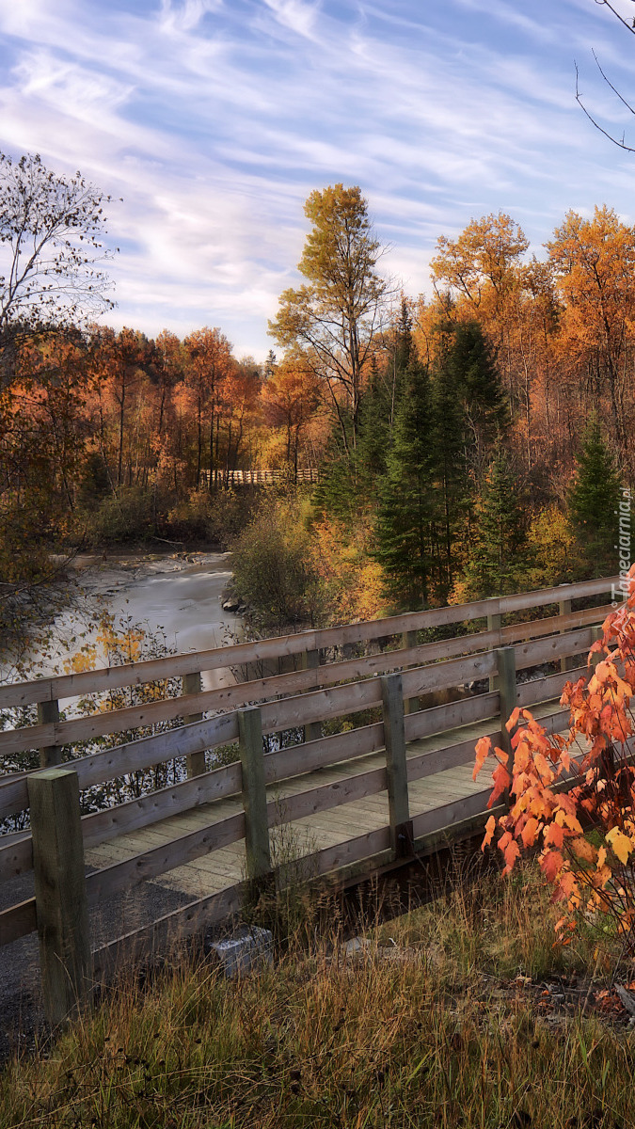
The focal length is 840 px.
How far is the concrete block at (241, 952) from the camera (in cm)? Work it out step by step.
Edges: (212, 953), (271, 932)
Real size ≈ 26.6 cm
Apparent size = sqrt((271 - 212)^2 + (953 - 932)^2) = 63 px
Depth = focal length * real size / apparent size = 840 * 26.6 / 63 = 354.7 cm
